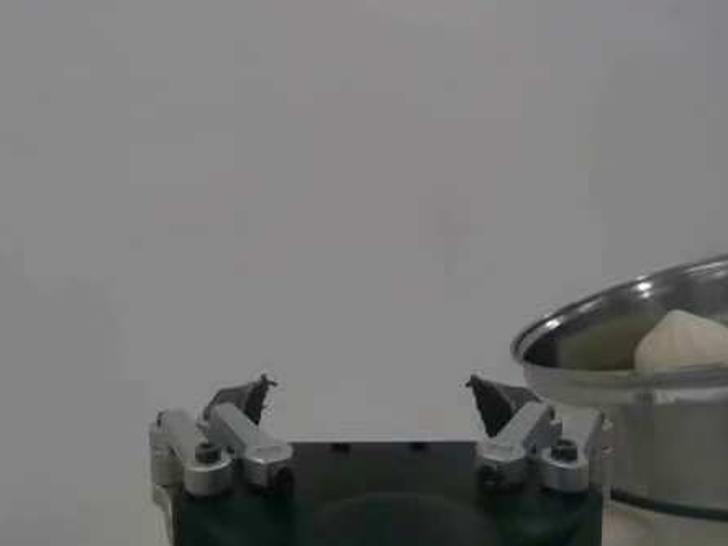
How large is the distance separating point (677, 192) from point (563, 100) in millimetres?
179

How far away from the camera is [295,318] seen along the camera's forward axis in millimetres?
627

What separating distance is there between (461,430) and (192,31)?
22.13 inches

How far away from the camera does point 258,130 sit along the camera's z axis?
0.618 meters

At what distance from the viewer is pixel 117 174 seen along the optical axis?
0.599 metres

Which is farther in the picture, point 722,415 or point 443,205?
point 443,205

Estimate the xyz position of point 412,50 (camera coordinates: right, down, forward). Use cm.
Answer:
(5.7, -26.5, 64.0)

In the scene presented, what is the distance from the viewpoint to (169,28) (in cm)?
60.3

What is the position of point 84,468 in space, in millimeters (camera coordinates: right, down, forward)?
(-320, 222, 602)

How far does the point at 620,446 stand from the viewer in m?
0.278

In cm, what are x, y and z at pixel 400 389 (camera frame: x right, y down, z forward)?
(4.3, 13.7, 64.2)

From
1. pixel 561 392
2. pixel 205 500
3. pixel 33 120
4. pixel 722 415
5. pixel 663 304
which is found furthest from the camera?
pixel 33 120

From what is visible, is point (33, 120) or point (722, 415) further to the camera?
point (33, 120)

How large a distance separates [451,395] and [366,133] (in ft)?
1.070

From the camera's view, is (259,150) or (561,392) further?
(259,150)

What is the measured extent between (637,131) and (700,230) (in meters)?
0.142

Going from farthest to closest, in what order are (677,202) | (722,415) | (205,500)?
(677,202)
(722,415)
(205,500)

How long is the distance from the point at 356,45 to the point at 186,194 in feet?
0.872

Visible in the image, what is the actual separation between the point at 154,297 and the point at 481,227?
1.278 feet

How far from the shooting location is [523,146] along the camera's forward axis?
0.653 m

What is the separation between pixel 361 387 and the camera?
0.637m

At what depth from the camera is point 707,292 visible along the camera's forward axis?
0.456 meters

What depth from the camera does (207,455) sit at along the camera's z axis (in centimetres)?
15.2
